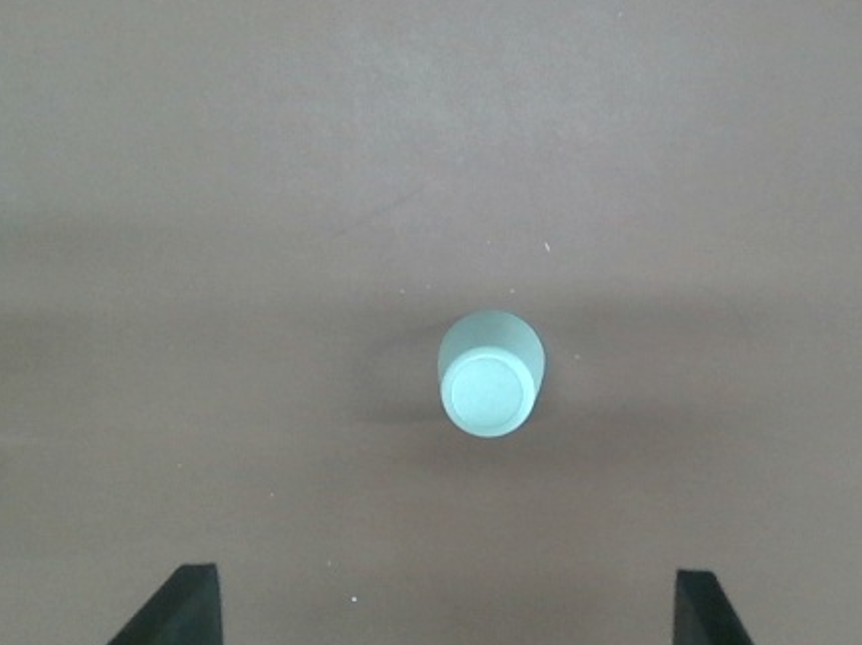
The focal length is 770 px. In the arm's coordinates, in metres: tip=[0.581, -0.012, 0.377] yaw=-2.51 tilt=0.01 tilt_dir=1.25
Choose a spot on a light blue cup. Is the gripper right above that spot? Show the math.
Light blue cup: pixel (490, 353)
Where the gripper would land: (490, 343)
Error right in the image ≈ 0.000 m
Error up in the image ≈ -0.005 m
Image right, in the arm's axes = (cos(yaw), sin(yaw)) = (cos(-2.51), sin(-2.51)) = (-0.807, -0.590)
Image up, in the arm's axes = (-sin(yaw), cos(yaw)) = (0.590, -0.807)
Move = error right * image right + error up * image up = 0.000 * (-0.807, -0.590) + (-0.005) * (0.590, -0.807) = (-0.003, 0.004) m
New position = tip + move = (0.581, -0.012) + (-0.003, 0.004) = (0.578, -0.008) m
Length of the move = sqrt((-0.003)^2 + 0.004^2) = 0.005 m
Lined up (within 0.02 m)? 0.005 < 0.02, so yes
